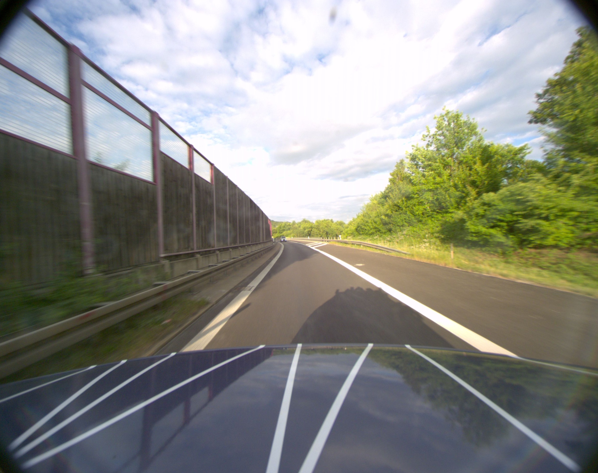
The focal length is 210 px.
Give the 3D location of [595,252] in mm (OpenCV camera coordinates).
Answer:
(9858, 467, 7017)

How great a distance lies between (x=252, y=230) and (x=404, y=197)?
15.2m

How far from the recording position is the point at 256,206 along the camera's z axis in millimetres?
21010

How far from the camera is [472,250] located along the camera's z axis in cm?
1140

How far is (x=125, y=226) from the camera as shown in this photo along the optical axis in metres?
4.76

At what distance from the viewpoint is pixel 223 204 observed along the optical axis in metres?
11.0

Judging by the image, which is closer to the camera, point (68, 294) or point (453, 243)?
point (68, 294)

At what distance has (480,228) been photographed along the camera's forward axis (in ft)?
33.8

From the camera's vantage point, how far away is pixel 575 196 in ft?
23.9

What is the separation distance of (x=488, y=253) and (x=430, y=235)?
578cm

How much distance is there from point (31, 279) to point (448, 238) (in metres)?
17.5

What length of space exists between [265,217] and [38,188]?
2681 centimetres

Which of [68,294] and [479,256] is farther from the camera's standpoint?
[479,256]

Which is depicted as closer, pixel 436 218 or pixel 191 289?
pixel 191 289

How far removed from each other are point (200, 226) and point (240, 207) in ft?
21.3

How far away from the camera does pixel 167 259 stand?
19.9ft

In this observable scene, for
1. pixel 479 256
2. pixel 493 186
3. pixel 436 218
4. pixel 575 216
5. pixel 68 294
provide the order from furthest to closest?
pixel 436 218, pixel 493 186, pixel 479 256, pixel 575 216, pixel 68 294

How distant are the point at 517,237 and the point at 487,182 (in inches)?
265

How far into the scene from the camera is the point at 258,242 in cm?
2209

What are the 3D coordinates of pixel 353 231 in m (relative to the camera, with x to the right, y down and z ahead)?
(8.48, -1.13, 33.25)

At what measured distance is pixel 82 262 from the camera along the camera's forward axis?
12.6ft

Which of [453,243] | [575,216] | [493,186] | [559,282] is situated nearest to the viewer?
[559,282]

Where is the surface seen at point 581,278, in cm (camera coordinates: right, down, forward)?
(870, 122, 649)
